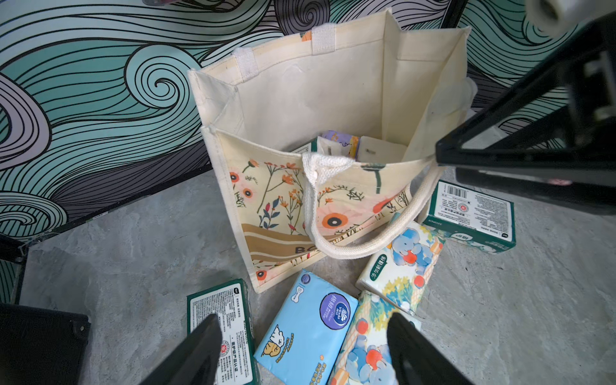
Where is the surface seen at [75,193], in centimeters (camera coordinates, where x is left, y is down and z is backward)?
(48.7, -0.8, -45.9)

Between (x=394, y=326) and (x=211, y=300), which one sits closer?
(x=394, y=326)

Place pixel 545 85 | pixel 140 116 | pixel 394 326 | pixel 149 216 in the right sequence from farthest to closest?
pixel 149 216 → pixel 140 116 → pixel 545 85 → pixel 394 326

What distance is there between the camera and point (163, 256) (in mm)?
429

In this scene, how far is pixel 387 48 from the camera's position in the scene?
0.318 m

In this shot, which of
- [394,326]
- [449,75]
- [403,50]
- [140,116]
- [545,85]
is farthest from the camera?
[140,116]

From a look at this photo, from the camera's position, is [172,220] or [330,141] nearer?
[330,141]

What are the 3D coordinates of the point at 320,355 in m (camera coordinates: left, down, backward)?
(-0.023, 0.202, -0.293)

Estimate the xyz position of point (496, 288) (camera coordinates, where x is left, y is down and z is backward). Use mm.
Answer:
(-339, 151, -378)

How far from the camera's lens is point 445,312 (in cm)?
36.1

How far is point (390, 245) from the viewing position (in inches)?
14.36

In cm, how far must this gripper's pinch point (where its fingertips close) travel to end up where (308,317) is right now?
24.8

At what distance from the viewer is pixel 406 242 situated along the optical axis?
0.366 meters

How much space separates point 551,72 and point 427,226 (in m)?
0.336

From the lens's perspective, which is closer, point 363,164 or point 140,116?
point 363,164

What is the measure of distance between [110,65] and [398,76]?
460mm

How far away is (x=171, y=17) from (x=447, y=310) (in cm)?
64.8

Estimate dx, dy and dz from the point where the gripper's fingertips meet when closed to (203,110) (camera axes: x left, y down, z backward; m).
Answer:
(0.093, -0.125, -0.103)

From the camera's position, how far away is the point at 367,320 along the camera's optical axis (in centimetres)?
30.8

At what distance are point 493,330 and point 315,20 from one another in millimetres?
636

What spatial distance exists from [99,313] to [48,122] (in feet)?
1.048

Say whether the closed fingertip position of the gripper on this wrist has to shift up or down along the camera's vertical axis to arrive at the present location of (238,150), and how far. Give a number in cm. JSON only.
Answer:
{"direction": "up", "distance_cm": 8.7}

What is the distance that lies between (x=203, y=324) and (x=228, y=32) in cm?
48.0

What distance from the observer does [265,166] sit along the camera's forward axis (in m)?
0.184

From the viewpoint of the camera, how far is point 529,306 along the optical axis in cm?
36.2

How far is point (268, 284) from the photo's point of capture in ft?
1.261

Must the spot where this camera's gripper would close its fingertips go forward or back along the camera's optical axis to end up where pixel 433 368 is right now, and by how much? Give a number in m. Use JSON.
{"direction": "back", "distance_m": 0.032}
